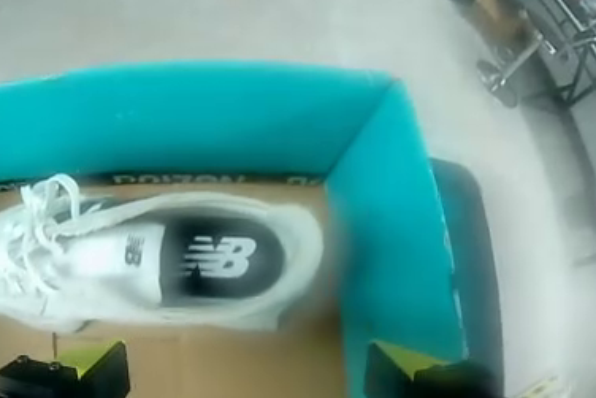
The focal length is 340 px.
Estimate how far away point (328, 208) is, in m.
0.301
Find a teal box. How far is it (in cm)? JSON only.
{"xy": [341, 126], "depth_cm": 22.0}
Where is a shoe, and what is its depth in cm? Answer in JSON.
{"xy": [62, 260], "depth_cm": 18.3}
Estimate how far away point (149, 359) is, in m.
0.249
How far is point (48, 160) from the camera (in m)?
0.230
